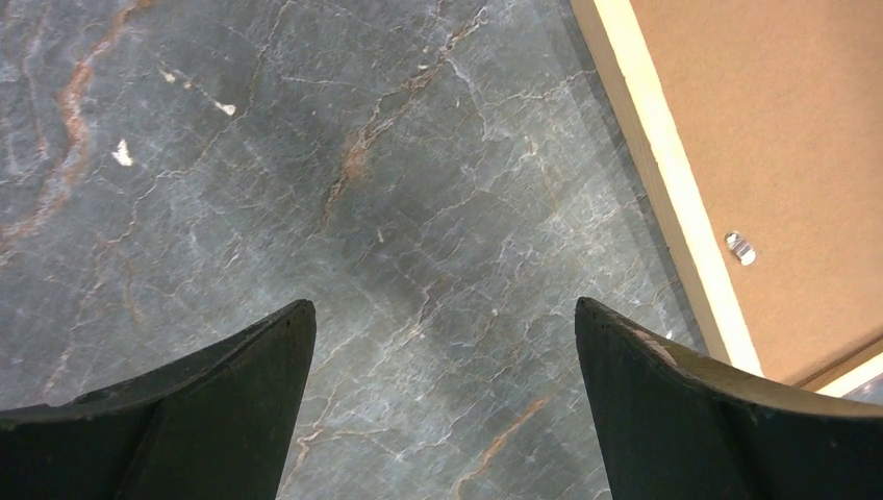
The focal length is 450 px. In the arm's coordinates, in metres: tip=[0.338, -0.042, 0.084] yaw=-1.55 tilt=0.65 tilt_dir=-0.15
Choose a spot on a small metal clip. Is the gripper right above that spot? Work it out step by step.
Small metal clip: pixel (740, 247)
Going straight down, the gripper lands at: (423, 252)
Offset right in the image ≈ 0.171 m
Offset up in the image ≈ -0.004 m
Image right, in the arm's axes = (cos(yaw), sin(yaw)) = (cos(-1.55), sin(-1.55)) = (0.021, -1.000)
Image up, in the arm's axes = (-sin(yaw), cos(yaw)) = (1.000, 0.021)
Move = offset right × image right + offset up × image up = 0.171 × (0.021, -1.000) + (-0.004) × (1.000, 0.021) = (0.000, -0.171) m
New position = tip + move = (0.338, -0.042) + (0.000, -0.171) = (0.338, -0.213) m
Length of the move = √(0.000² + (-0.171)²) = 0.171 m
Lined up (within 0.02 m)? 0.171 ≥ 0.02, so no
